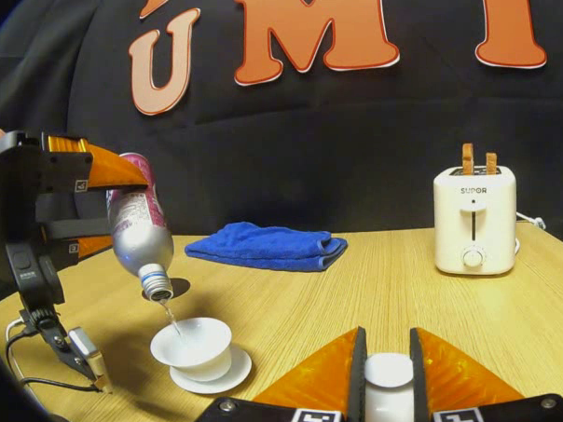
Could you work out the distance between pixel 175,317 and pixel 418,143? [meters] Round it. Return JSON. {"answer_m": 0.56}
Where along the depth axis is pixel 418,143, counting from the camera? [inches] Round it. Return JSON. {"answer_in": 21}
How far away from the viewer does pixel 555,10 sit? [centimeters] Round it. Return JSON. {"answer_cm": 26}
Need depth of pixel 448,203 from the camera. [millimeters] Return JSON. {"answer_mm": 346}
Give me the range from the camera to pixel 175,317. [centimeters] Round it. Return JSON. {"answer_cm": 40}
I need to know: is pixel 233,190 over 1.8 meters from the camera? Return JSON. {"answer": false}
